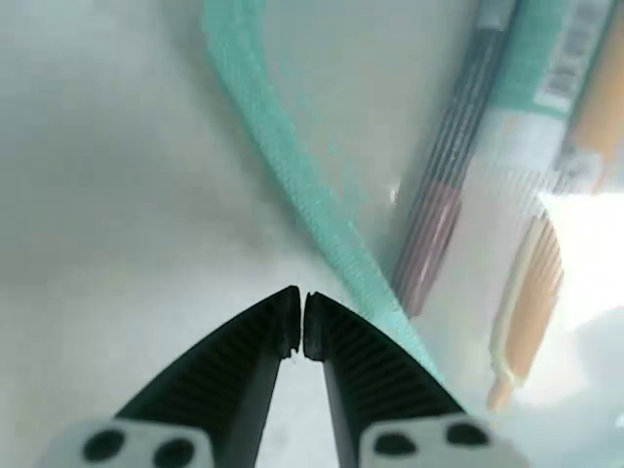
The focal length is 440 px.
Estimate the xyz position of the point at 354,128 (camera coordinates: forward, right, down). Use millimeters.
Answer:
(147, 11, -36)

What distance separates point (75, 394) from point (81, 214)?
2.68 inches

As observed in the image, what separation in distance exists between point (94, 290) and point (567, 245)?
173 millimetres

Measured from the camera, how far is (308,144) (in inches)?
5.77

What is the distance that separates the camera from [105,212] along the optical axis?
142 mm

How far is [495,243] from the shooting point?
166 millimetres

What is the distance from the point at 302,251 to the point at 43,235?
0.084 m

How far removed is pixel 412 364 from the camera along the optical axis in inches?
3.82

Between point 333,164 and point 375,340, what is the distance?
66mm

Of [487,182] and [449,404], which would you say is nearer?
[449,404]

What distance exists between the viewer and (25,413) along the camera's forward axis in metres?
0.160

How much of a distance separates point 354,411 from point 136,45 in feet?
0.393

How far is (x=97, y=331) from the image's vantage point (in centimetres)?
15.3

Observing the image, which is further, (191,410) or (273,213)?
(273,213)

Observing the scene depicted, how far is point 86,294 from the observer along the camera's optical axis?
0.489 ft

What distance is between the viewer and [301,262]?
155 millimetres

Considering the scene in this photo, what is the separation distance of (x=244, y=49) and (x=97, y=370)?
122 mm

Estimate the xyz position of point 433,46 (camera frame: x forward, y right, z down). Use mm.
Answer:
(142, 36, -60)

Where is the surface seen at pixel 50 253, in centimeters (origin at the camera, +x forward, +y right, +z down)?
(14.4, -8.9, 0.6)

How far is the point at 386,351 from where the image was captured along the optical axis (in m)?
0.102

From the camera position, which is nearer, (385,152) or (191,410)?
(191,410)
